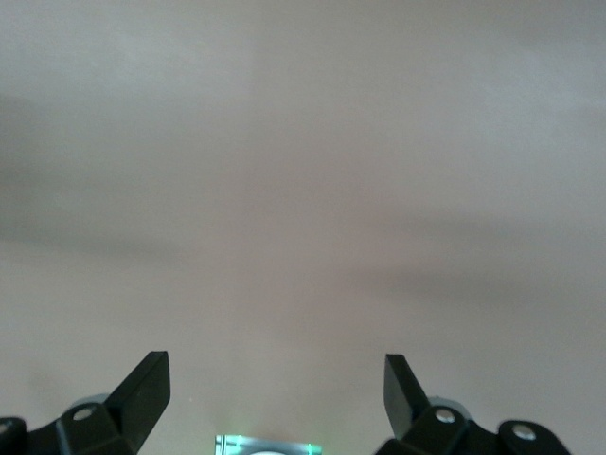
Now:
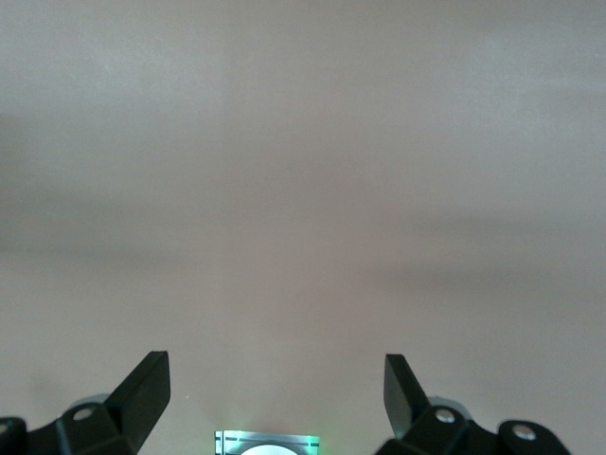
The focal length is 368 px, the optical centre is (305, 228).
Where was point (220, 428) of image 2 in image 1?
[220, 433]
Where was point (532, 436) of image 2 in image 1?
on the gripper
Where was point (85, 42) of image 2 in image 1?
[110, 29]
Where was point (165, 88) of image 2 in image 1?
[189, 82]
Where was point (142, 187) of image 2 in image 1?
[159, 182]
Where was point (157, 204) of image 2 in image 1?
[173, 200]
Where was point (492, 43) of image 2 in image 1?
[531, 57]
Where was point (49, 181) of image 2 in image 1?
[63, 170]
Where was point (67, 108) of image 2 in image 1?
[87, 96]
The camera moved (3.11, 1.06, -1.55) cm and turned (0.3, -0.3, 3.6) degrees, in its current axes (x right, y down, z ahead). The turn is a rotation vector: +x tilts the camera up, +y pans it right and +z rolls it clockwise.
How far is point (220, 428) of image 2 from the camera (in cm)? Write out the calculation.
In image 1: (220, 433)
Lens distortion: small
Corrected for the turn = (220, 433) rotated by (-0.3, 0.3, -3.6) degrees = (235, 440)
Parallax in x = 235 - 220 = 15 px
Pixels from centre = 235 - 305 = -70 px
Depth = (focal length * move right - pixels from centre * move ahead) / parallax = (368 * 3.11 - (-70) * (-1.55)) / 15 = (1144.48 - 108.5) / 15 = 1035.98 / 15 = 69.1 cm
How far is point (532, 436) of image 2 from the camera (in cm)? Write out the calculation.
In image 1: it moves with the camera, so can't triangulate
Depth ≈ 9.3 cm
